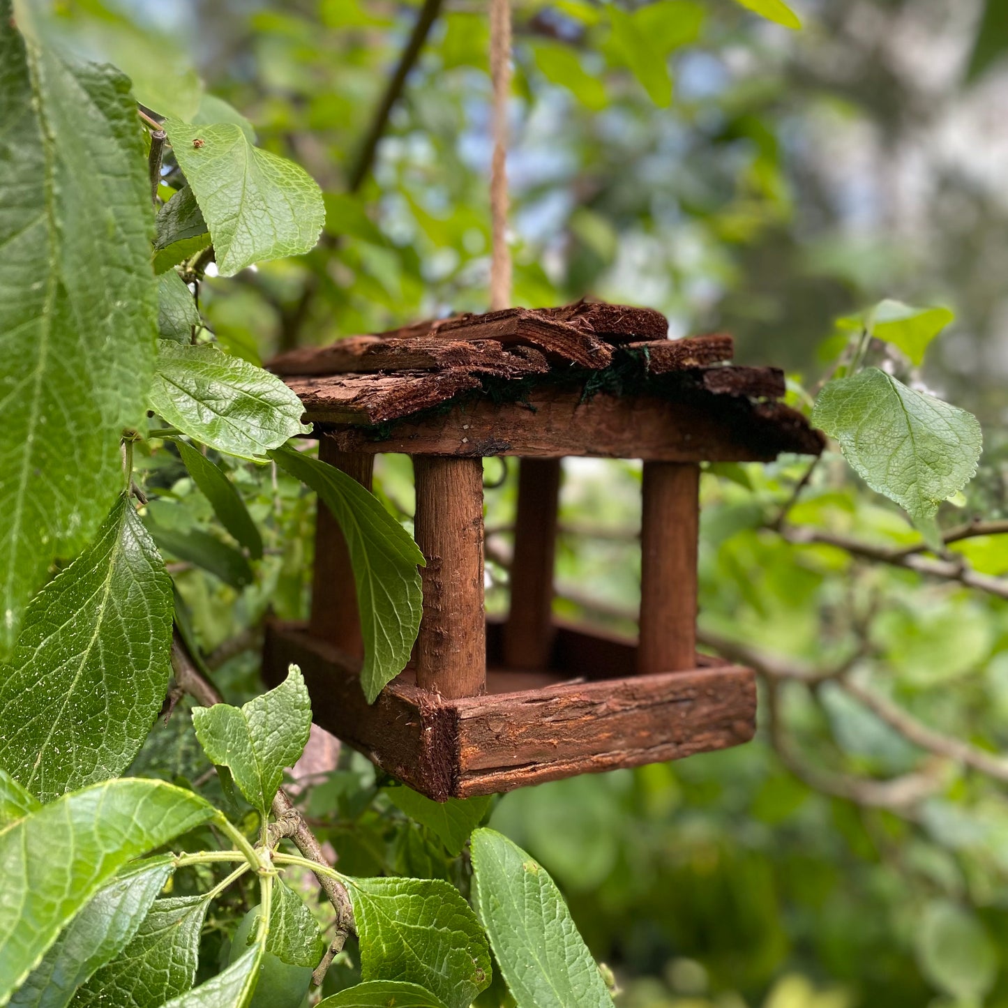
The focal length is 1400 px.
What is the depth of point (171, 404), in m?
0.39
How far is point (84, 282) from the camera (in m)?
0.35
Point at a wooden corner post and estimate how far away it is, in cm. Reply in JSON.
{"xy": [452, 575], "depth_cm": 45.6}
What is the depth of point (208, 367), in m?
0.41
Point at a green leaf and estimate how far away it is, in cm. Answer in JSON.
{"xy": [372, 568], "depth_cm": 44.1}
